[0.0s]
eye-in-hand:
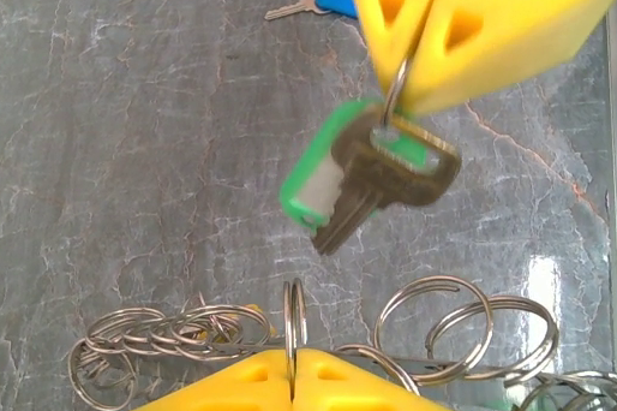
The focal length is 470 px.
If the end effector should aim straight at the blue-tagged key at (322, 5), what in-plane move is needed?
Right by 20 millimetres / up by 51 millimetres.
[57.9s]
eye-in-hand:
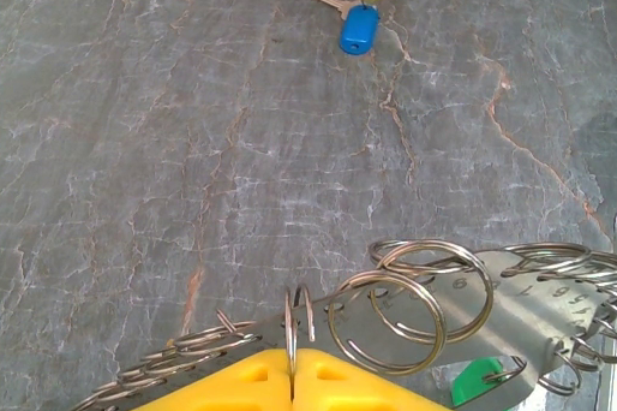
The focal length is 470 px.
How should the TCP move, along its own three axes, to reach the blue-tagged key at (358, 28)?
Right by 44 millimetres / up by 37 millimetres / forward by 268 millimetres.
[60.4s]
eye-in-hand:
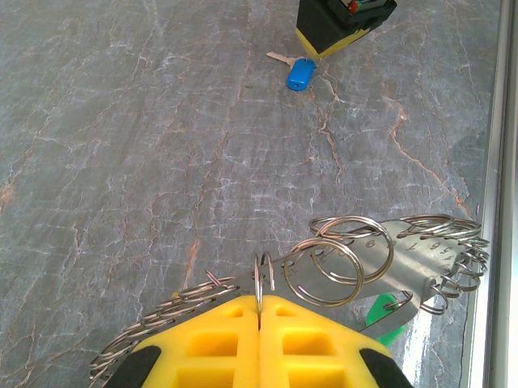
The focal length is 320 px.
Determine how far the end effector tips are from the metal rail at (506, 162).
295 millimetres.
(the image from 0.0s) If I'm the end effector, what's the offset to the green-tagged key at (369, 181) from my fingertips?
Right by 16 millimetres / up by 32 millimetres / forward by 22 millimetres.
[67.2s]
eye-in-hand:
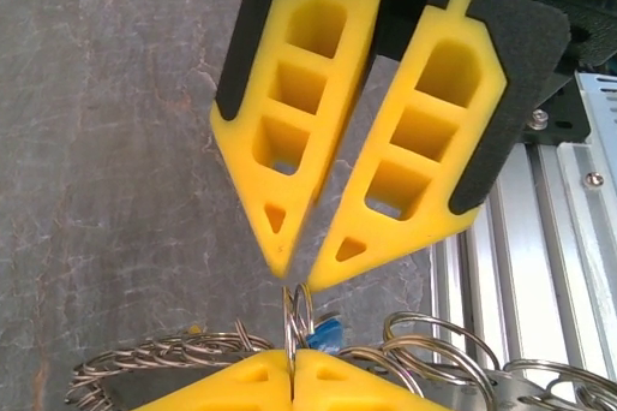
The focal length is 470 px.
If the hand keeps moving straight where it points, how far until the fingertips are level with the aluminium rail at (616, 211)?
180 millimetres.
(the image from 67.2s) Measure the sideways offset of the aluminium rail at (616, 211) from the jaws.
Right by 192 millimetres.
